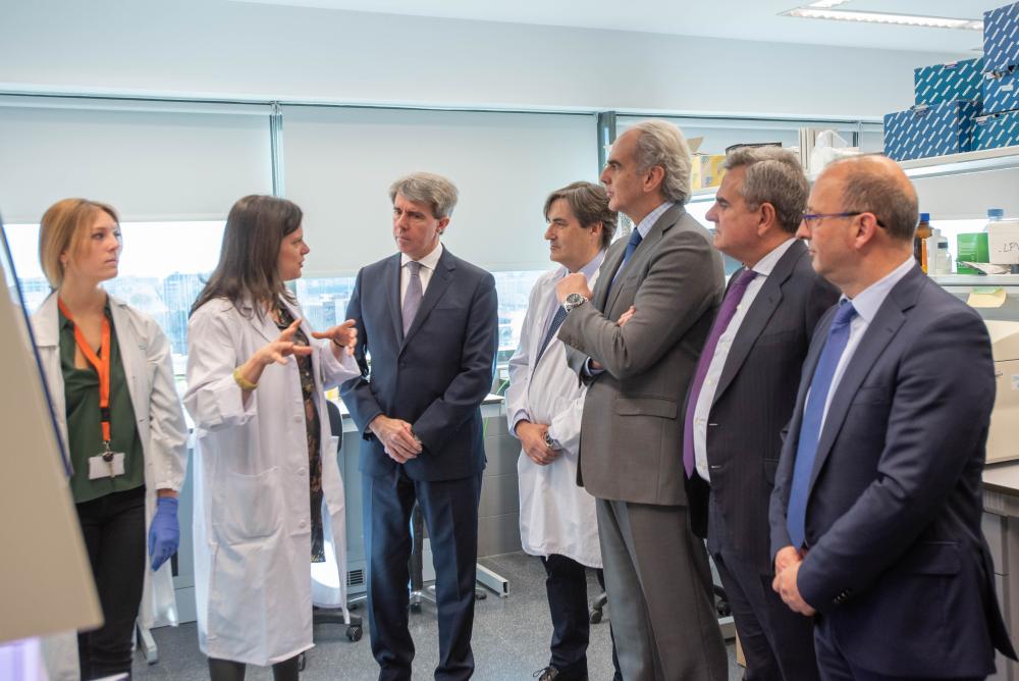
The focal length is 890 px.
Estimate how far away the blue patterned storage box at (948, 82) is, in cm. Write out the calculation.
Endpoints: (914, 86), (982, 78)
True size ≈ 23.3 cm
Apparent size = sqrt((982 - 914)^2 + (86 - 78)^2) = 68 px
Depth = focal length * true size / apparent size = 890 * 23.3 / 68 = 305.0 cm
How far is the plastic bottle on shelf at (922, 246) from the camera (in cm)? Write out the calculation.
Endpoints: (927, 213), (922, 269)
True size ≈ 19.0 cm
Apparent size = sqrt((927 - 922)^2 + (269 - 213)^2) = 56 px
Depth = focal length * true size / apparent size = 890 * 19.0 / 56 = 302.0 cm
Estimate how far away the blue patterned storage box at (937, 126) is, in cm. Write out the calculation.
Endpoints: (883, 137), (975, 124)
True size ≈ 30.7 cm
Apparent size = sqrt((975 - 883)^2 + (137 - 124)^2) = 93 px
Depth = focal length * true size / apparent size = 890 * 30.7 / 93 = 293.8 cm
